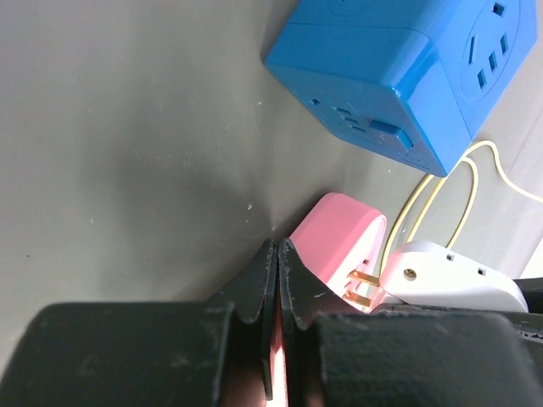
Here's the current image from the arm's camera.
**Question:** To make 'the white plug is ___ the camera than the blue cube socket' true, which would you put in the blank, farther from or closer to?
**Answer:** farther from

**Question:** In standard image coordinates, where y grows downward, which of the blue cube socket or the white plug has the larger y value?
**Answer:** the white plug

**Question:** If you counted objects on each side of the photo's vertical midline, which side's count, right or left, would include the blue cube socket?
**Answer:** right

